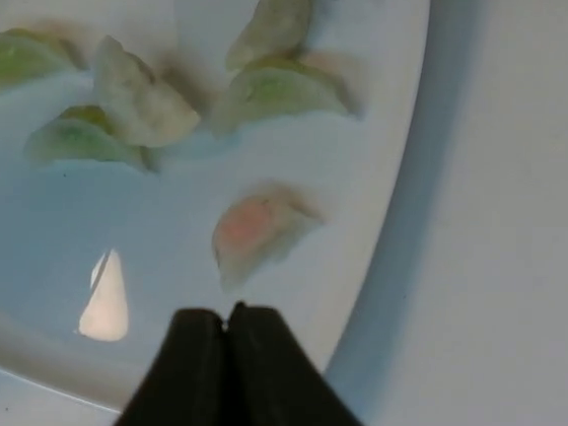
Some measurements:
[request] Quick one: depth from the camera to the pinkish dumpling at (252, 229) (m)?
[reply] 0.39 m
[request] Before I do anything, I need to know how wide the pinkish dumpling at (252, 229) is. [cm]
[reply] 3 cm
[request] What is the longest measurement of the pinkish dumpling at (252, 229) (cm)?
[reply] 4 cm
